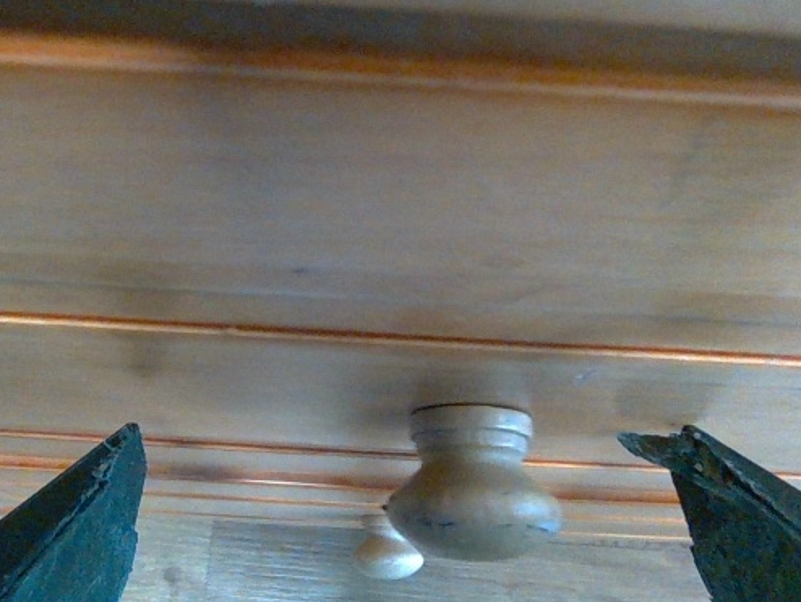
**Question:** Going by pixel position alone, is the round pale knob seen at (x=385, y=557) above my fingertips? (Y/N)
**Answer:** N

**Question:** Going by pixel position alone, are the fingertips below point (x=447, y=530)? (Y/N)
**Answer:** N

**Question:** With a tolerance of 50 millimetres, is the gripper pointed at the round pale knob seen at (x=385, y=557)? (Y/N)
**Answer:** N

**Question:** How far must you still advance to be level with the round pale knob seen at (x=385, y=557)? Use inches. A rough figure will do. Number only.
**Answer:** 3

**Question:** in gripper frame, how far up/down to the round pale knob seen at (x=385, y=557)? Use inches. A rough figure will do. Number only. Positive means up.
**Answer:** -5

